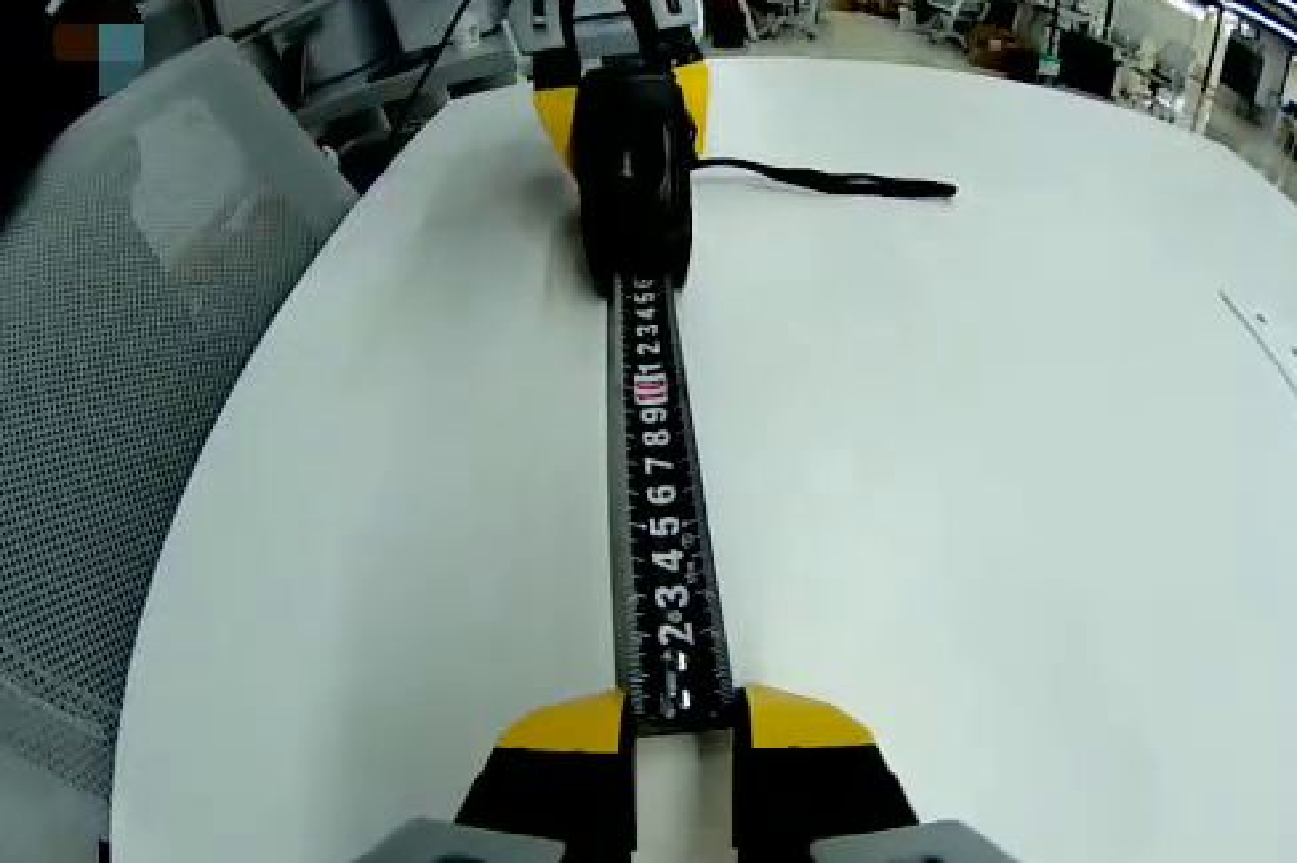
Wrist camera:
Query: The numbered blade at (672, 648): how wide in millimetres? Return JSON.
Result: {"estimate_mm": 24}
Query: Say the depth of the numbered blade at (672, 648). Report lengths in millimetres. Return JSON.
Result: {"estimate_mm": 123}
